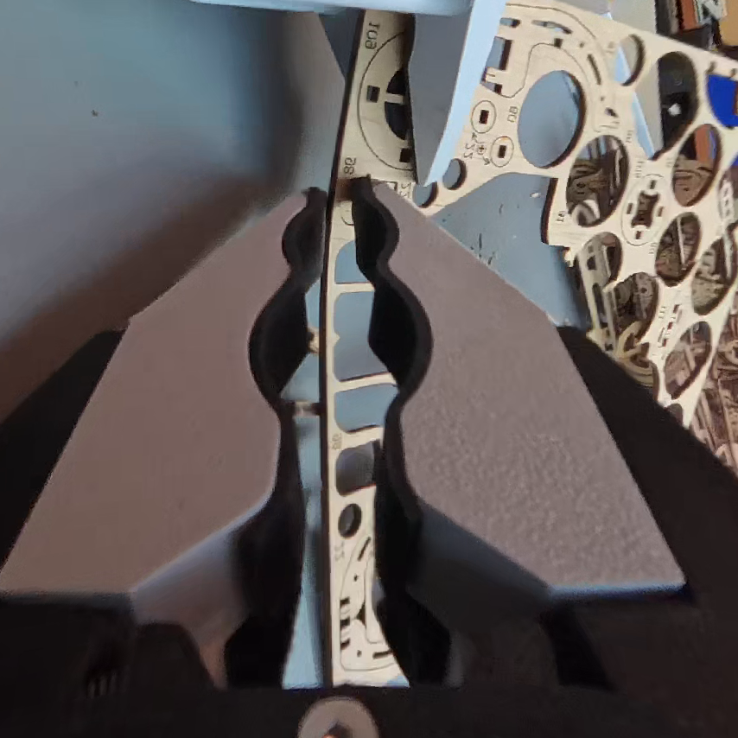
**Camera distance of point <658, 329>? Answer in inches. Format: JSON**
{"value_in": 8.3}

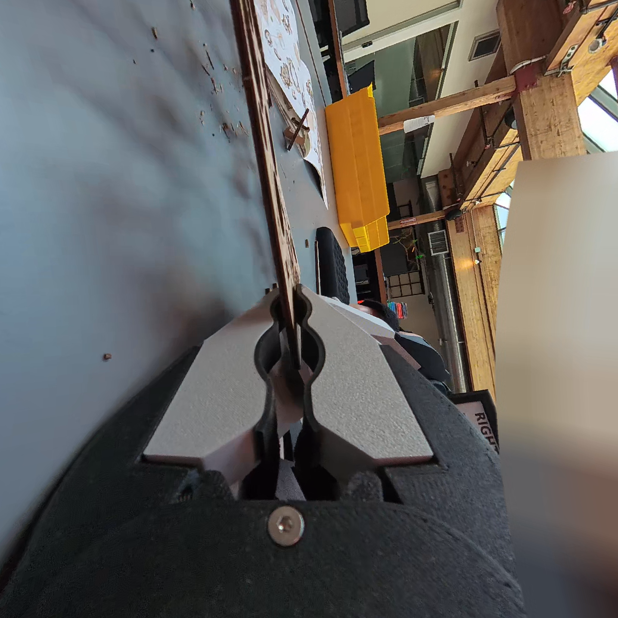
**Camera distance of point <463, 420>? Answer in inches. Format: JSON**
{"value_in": 2.9}

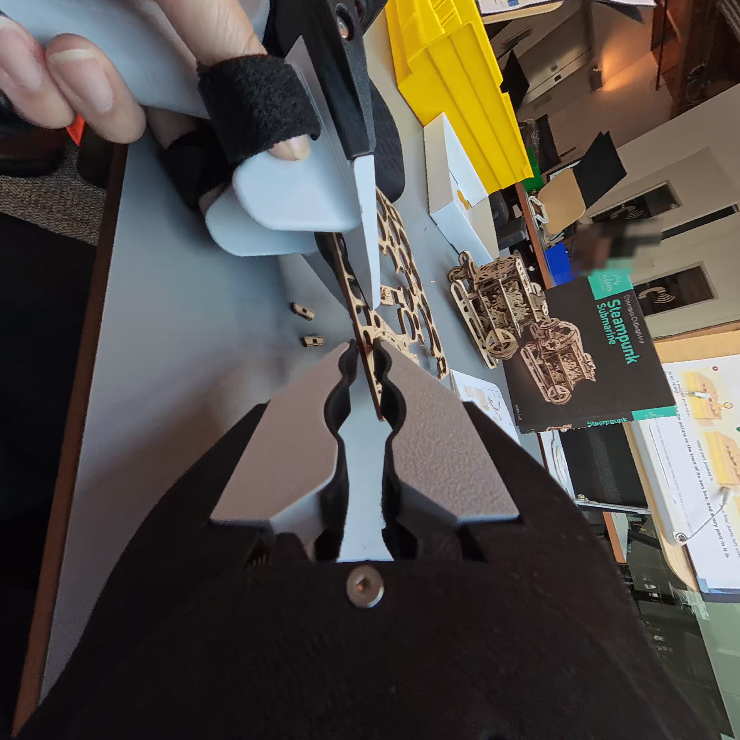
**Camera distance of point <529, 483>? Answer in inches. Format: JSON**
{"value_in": 2.8}

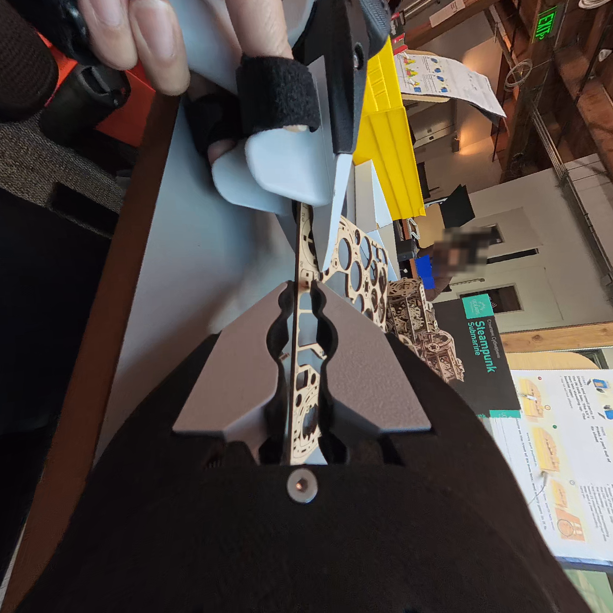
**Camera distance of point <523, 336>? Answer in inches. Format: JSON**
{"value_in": 94.0}

